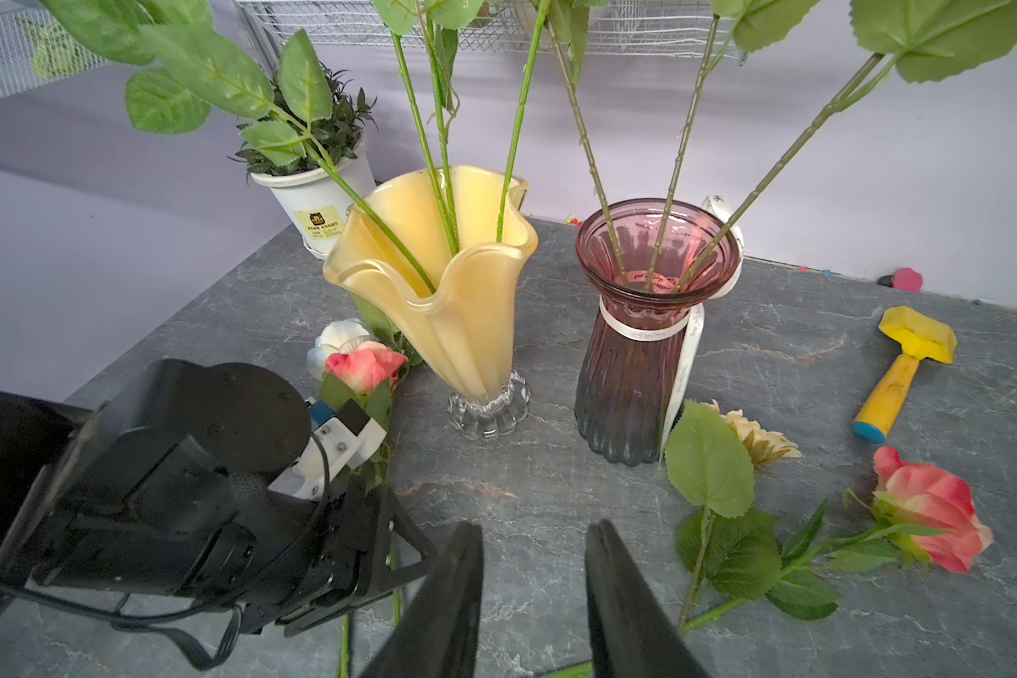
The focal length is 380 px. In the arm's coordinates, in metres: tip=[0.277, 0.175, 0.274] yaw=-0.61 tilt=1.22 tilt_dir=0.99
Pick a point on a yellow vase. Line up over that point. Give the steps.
Yellow vase: at (457, 321)
Spot straight below the gripper: (559, 657)
Error right in the image ≈ -0.057 m
Error up in the image ≈ 0.151 m
Image right, in the arm's axes = (cos(yaw), sin(yaw)) = (cos(-0.61), sin(-0.61)) = (0.820, -0.573)
Image up, in the arm's axes = (-sin(yaw), cos(yaw)) = (0.573, 0.820)
Move = error right * image right + error up * image up = -0.057 * (0.820, -0.573) + 0.151 * (0.573, 0.820) = (0.040, 0.156) m
Goal = tip + move = (0.277, 0.175) + (0.040, 0.156) = (0.317, 0.331) m
Distance to move = sqrt(0.040^2 + 0.156^2) = 0.161 m
Lined up to begin with (within 0.02 m)? 0.161 >= 0.02, so no
